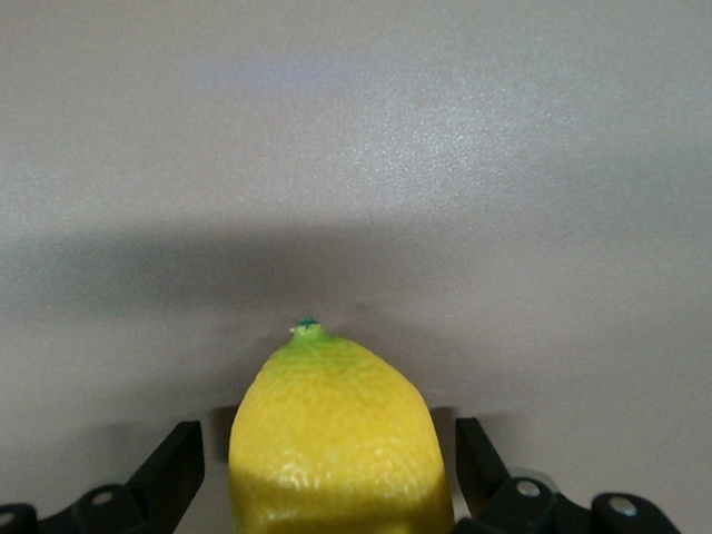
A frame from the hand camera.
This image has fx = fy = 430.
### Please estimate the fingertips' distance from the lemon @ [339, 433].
6.5cm.

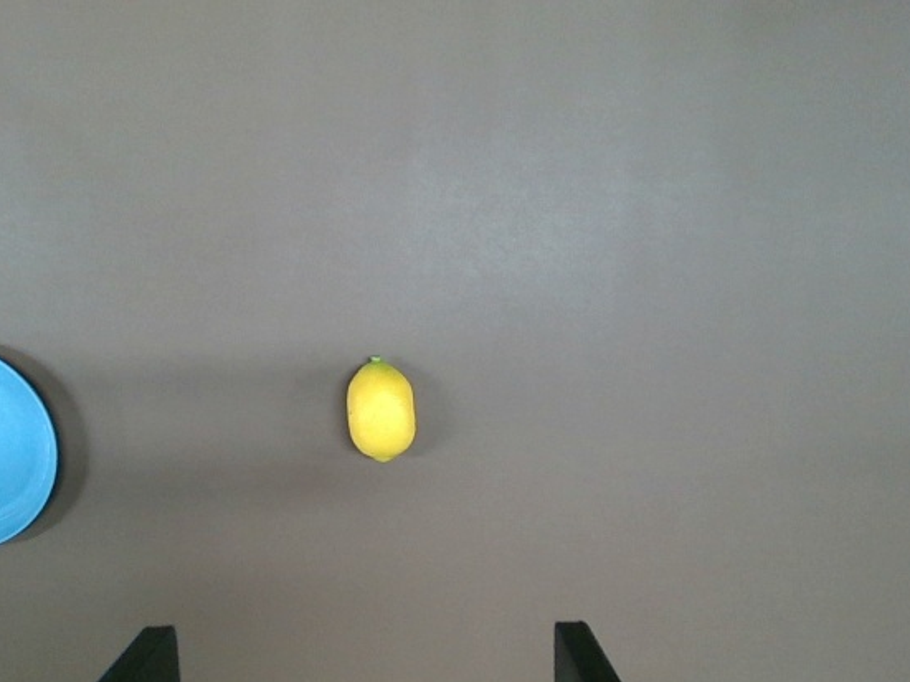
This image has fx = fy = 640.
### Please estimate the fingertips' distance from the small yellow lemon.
38.9cm.

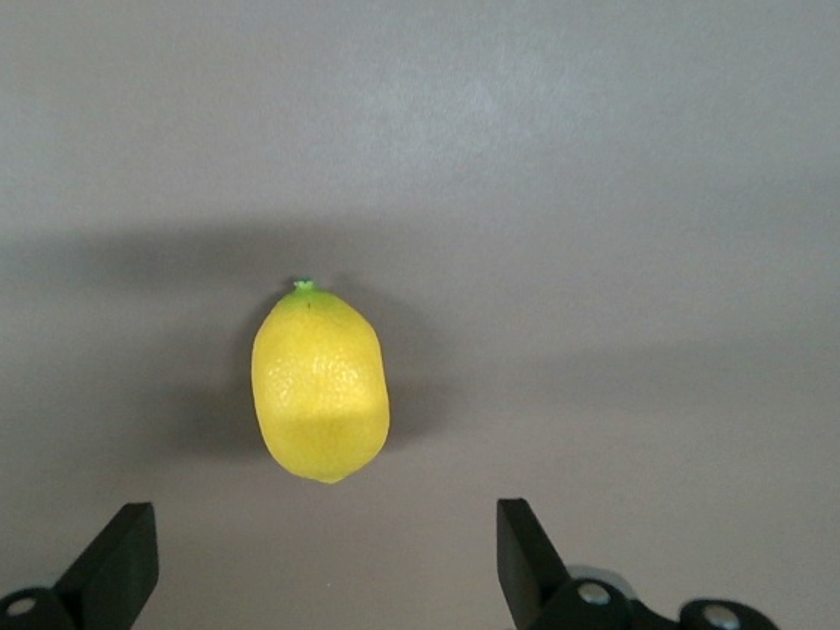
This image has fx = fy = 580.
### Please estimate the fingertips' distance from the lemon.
7.9cm.

